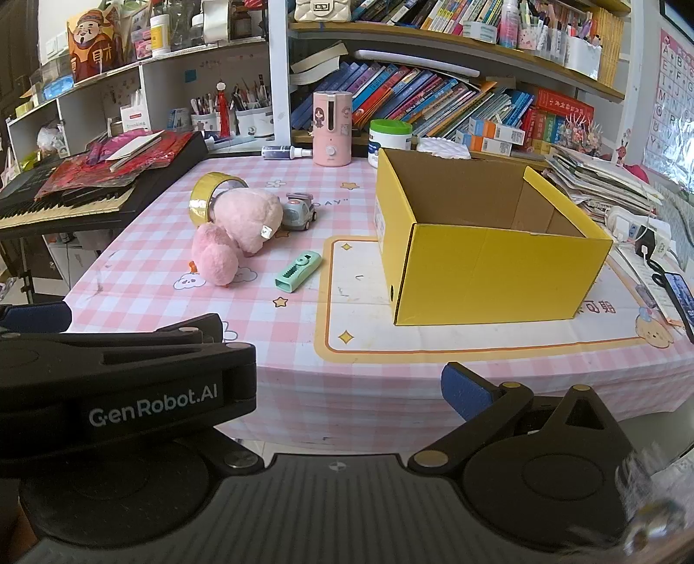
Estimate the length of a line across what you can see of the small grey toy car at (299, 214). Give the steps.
True span: about 5.8 cm
Edge pixels: (299, 192), (299, 231)
Span in pixels = 231 - 192 = 39 px
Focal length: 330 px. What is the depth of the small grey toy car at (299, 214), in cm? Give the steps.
Distance = focal length * true span / span in pixels = 330 * 5.8 / 39 = 49.1 cm
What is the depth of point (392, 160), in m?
0.431
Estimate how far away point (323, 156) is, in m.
0.679
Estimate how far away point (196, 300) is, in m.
0.360
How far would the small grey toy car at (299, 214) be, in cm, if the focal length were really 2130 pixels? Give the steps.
Distance = focal length * true span / span in pixels = 2130 * 5.8 / 39 = 316.8 cm
